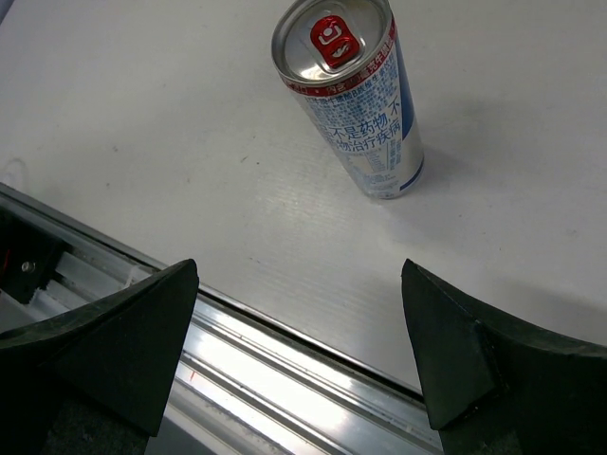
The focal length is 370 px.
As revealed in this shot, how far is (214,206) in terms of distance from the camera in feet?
1.038

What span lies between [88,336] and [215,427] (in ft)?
0.717

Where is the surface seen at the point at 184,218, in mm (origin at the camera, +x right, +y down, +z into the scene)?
(-111, -6, 326)

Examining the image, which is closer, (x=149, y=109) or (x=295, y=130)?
(x=295, y=130)

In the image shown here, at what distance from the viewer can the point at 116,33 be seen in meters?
0.448

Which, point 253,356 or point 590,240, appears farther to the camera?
point 253,356

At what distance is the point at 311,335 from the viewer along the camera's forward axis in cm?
25.5

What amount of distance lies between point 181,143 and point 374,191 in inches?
7.96

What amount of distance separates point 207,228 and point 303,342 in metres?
0.127

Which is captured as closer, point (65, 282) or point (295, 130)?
point (295, 130)

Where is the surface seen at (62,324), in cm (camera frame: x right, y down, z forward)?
(-5.6, 2.2, 8.3)

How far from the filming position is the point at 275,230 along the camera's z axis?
288 mm

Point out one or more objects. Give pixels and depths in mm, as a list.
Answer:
- edge rail (285,380): 252 mm
- silver can (356,105): 159 mm

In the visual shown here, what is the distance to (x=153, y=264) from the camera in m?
0.324

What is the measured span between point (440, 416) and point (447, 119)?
212mm

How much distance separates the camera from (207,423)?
0.868 feet

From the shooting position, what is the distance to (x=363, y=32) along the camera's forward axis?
0.148 meters

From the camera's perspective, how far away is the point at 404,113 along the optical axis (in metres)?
0.185
